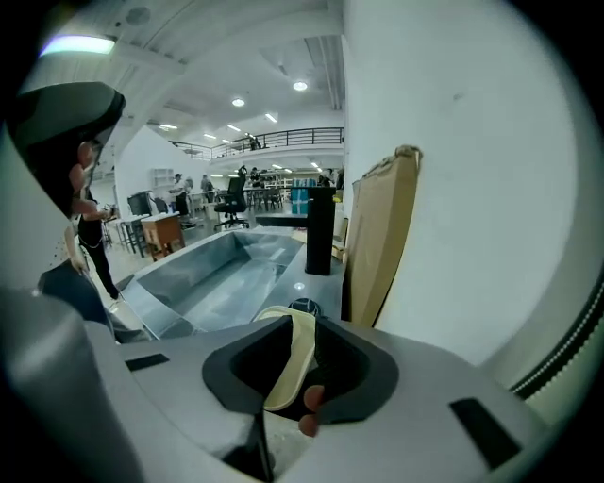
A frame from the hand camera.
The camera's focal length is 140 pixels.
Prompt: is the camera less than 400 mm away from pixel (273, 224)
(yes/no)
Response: yes

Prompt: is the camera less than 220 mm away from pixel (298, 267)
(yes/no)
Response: no

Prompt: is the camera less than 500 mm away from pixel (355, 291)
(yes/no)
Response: yes

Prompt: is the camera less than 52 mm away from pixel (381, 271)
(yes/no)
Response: no

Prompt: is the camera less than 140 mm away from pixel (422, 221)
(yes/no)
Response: yes

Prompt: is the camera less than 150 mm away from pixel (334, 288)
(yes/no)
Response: no

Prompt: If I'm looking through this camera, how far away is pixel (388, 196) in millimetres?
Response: 114

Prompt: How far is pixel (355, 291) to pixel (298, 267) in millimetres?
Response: 141

